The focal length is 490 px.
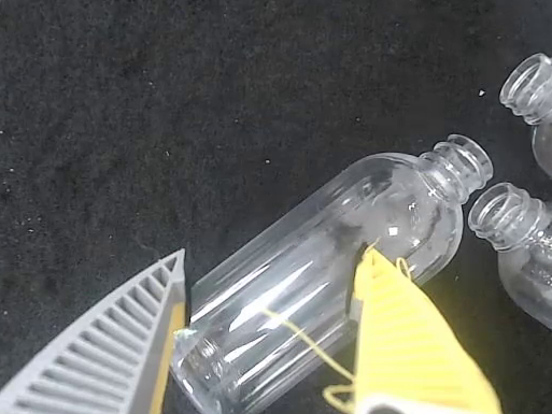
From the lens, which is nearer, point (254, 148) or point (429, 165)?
point (429, 165)

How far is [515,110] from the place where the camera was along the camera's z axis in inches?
6.73

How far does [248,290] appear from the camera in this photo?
0.150 m

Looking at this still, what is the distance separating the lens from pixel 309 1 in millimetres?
173

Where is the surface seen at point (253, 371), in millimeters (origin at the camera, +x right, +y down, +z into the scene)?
(-7, 49, 146)

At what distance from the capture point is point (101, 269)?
165mm

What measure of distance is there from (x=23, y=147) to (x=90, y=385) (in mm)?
107

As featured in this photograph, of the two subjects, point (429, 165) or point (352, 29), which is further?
point (352, 29)

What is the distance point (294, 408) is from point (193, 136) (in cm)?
10.2

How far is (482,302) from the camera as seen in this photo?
0.597 ft

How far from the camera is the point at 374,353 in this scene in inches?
3.83

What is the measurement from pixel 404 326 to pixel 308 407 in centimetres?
8.6

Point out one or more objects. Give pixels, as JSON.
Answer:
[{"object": "clear open bottle", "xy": [309, 269]}]

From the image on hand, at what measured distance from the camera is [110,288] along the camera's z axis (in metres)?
0.166

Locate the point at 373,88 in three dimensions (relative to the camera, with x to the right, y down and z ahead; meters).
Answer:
(0.035, -0.042, 0.176)

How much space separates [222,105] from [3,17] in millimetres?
81

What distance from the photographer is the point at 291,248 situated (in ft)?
0.499
